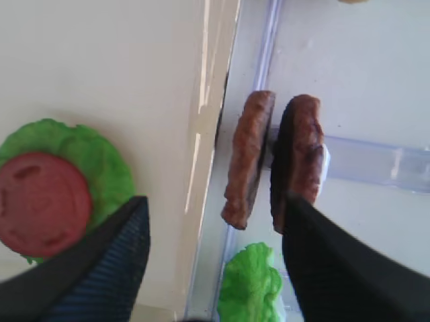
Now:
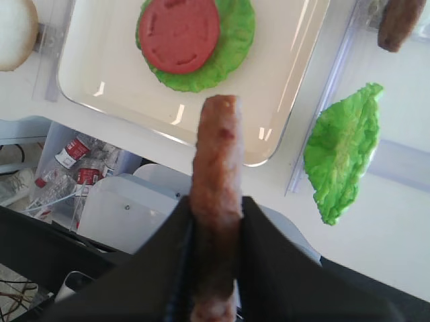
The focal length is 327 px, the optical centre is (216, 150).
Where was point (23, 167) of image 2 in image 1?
out of view
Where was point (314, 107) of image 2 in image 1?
[220, 251]
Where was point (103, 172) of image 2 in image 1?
hidden
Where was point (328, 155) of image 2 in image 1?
[242, 307]
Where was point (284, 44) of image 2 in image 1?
[173, 190]
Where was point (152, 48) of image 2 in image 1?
[9, 229]
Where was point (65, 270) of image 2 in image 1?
out of view
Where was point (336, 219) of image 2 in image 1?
out of view
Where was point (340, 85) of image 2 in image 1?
hidden
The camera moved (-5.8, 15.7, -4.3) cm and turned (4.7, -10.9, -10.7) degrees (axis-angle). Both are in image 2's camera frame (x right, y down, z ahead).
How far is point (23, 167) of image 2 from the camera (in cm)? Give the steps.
In image 1: out of view, so can't triangulate
Estimated depth ≈ 126.6 cm
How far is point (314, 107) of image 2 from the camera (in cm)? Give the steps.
In image 1: (220, 251)
Lens distortion: small
With the camera's turn undone = (220, 251) rotated by (-4.7, 10.9, 10.7) degrees = (261, 288)
Parallax in y = 288 - 107 = 181 px
Pixels from centre = 288 - 150 = 138 px
Depth = (focal length × move down - pixels from centre × move ahead) / parallax = (327 × 15.7 - 138 × (-4.3)) / 181 = (5133.9 - (-593.4)) / 181 = 5727.3 / 181 = 31.6 cm
